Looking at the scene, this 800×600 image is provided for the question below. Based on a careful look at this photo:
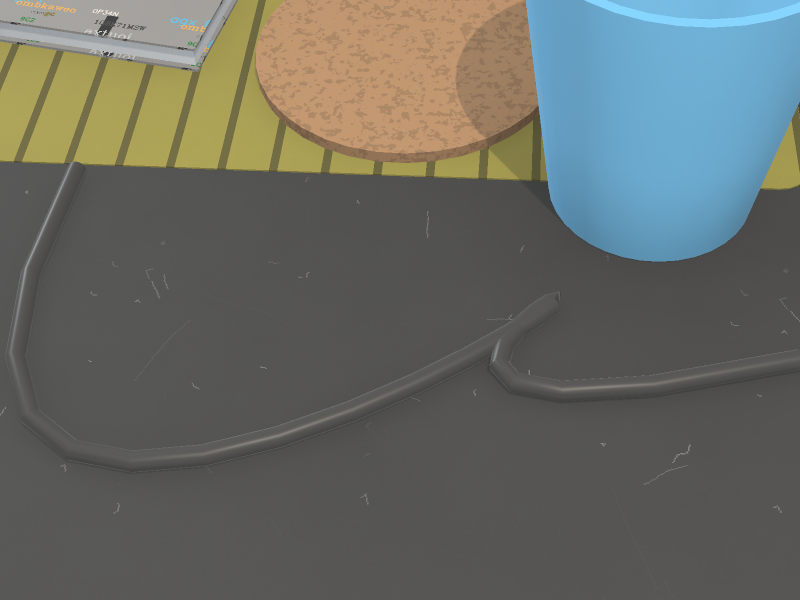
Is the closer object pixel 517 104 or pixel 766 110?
pixel 766 110

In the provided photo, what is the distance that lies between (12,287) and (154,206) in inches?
1.91

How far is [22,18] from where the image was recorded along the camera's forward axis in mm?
453

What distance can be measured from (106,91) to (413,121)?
0.336 ft

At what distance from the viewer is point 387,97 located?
42.9cm

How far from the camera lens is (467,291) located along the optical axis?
38.1 cm

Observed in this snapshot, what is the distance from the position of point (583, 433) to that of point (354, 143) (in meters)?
0.123

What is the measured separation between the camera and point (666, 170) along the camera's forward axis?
0.351m

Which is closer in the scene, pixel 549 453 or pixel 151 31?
pixel 549 453

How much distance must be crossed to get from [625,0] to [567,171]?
5.8cm

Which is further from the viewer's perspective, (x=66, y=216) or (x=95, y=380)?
(x=66, y=216)

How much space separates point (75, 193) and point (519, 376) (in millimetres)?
149

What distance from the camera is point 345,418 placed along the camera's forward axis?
0.348 m

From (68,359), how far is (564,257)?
0.465 feet

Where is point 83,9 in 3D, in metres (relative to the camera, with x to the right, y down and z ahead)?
(-0.106, -0.097, 0.455)

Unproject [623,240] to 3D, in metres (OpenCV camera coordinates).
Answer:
(0.063, -0.017, 0.380)

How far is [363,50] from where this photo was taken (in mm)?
445

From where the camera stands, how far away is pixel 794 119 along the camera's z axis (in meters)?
0.423

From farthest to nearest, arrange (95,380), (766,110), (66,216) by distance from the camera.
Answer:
(66,216) → (95,380) → (766,110)

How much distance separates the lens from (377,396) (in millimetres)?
351

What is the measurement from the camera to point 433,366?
35.7 centimetres

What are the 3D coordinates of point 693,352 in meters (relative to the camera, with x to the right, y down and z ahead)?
(0.079, 0.014, 0.364)

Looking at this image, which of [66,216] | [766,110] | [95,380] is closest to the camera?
[766,110]
